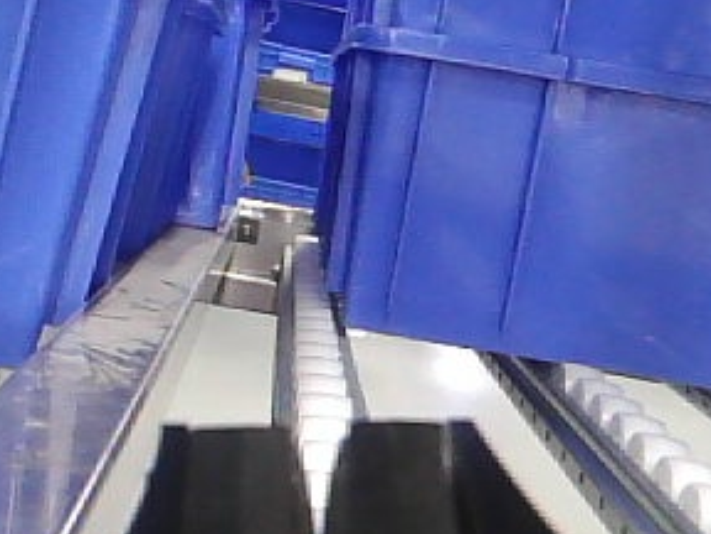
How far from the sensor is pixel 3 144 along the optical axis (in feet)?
1.43

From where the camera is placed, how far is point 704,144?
2.205ft

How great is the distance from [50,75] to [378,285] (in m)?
0.30

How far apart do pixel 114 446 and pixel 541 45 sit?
0.39 m

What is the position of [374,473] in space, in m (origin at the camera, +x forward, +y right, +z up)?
(0.104, 0.002, -0.017)

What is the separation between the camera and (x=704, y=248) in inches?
26.98

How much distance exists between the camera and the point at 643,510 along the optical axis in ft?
1.89

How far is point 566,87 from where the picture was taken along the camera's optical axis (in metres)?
0.66

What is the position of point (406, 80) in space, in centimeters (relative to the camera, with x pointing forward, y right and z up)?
(67.0, 2.9, 10.4)

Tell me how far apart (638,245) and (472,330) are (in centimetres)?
10.3

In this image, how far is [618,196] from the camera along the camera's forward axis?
681mm

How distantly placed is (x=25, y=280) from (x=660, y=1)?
0.39m

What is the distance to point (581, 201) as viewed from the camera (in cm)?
68.2

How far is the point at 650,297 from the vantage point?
0.69 meters

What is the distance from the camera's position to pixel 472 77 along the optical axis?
66.6 cm

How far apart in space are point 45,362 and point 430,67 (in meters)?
0.32

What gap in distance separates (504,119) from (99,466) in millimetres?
391

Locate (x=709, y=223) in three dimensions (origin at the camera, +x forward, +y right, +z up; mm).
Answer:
(682, 196, 24)
